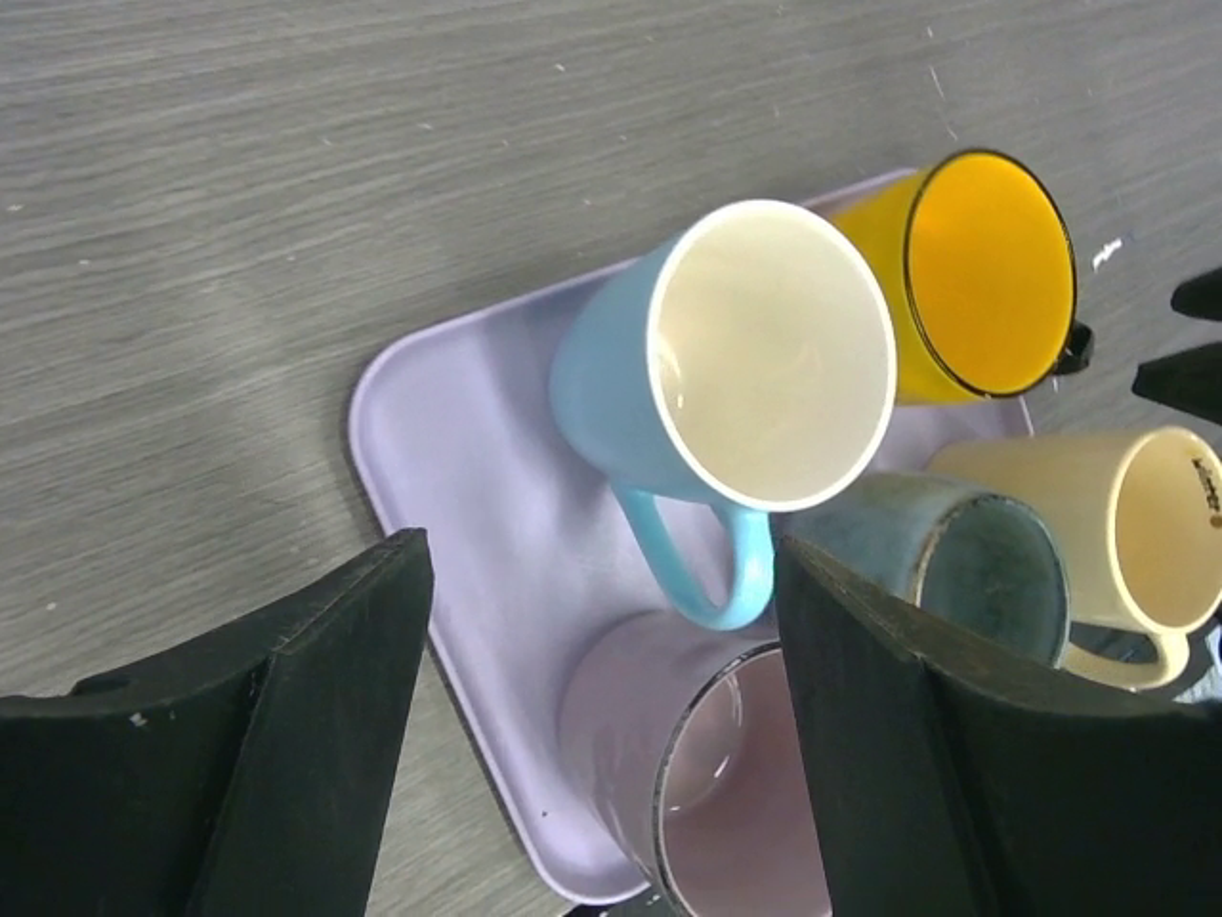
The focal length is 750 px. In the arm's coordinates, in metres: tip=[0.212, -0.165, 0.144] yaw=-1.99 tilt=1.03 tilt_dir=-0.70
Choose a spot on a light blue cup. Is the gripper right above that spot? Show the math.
Light blue cup: at (722, 373)
Where the gripper would land: (454, 535)
Offset right in the image ≈ 0.086 m
Offset up in the image ≈ 0.059 m
Image right, in the arm's axes = (cos(yaw), sin(yaw)) = (cos(-1.99), sin(-1.99)) = (-0.407, -0.913)
Image up, in the arm's axes = (-sin(yaw), cos(yaw)) = (0.913, -0.407)
Move = offset right × image right + offset up × image up = 0.086 × (-0.407, -0.913) + 0.059 × (0.913, -0.407) = (0.019, -0.103) m
Goal = tip + move = (0.212, -0.165) + (0.019, -0.103) = (0.231, -0.268) m
Distance to move = √(0.019² + (-0.103)²) = 0.105 m
Lined up (within 0.02 m)? 0.105 ≥ 0.02, so no
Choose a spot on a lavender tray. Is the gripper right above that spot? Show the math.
Lavender tray: at (461, 453)
Where the gripper would land: (454, 535)
Offset right in the image ≈ 0.001 m
Offset up in the image ≈ 0.029 m
Image right, in the arm's axes = (cos(yaw), sin(yaw)) = (cos(-1.99), sin(-1.99)) = (-0.407, -0.913)
Image up, in the arm's axes = (-sin(yaw), cos(yaw)) = (0.913, -0.407)
Move = offset right × image right + offset up × image up = 0.001 × (-0.407, -0.913) + 0.029 × (0.913, -0.407) = (0.026, -0.013) m
Goal = tip + move = (0.212, -0.165) + (0.026, -0.013) = (0.238, -0.178) m
Distance to move = √(0.026² + (-0.013)²) = 0.029 m
Lined up (within 0.02 m)? 0.029 ≥ 0.02, so no
